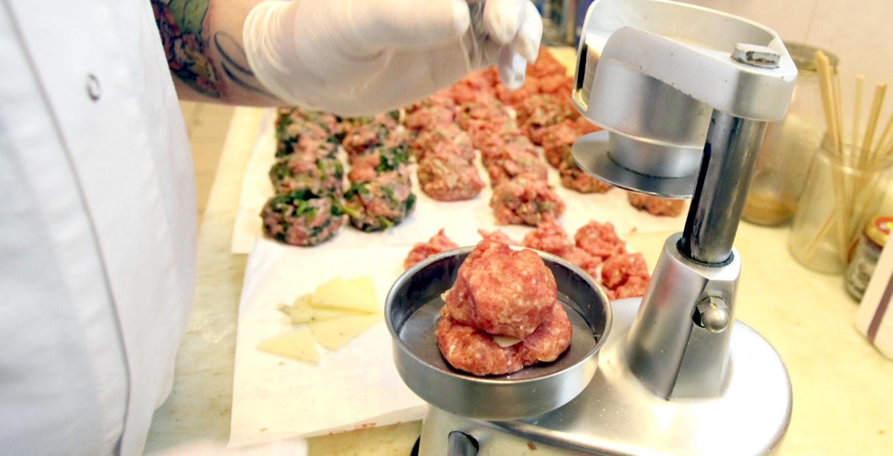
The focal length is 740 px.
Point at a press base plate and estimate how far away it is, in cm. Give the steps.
Pixel: (623, 176)
Edges: (571, 147), (691, 197)
Size in pixels = sqrt((691 - 571)**2 + (197 - 147)**2) = 130 px
Real size ~ 6.8 cm
Distance from the camera = focal length * real size / size in pixels = 740 * 6.8 / 130 = 38.7 cm
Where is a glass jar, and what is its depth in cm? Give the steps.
Pixel: (788, 145)
Edges: (764, 224), (816, 47)
Size in pixels = sqrt((816 - 764)**2 + (224 - 47)**2) = 184 px
Real size ~ 18.0 cm
Distance from the camera = focal length * real size / size in pixels = 740 * 18.0 / 184 = 72.4 cm
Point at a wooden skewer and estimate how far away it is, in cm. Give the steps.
Pixel: (837, 140)
Edges: (820, 51), (840, 251)
Size in pixels = sqrt((840 - 820)**2 + (251 - 51)**2) = 201 px
Real size ~ 17.3 cm
Distance from the camera = focal length * real size / size in pixels = 740 * 17.3 / 201 = 63.7 cm
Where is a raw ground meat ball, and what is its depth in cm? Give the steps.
Pixel: (495, 355)
Edges: (439, 348), (570, 339)
Size in pixels = sqrt((570 - 439)**2 + (348 - 339)**2) = 131 px
Real size ~ 6.9 cm
Distance from the camera = focal length * real size / size in pixels = 740 * 6.9 / 131 = 39.0 cm
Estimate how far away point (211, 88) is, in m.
0.578
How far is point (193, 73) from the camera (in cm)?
57.0
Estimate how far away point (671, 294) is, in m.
0.389
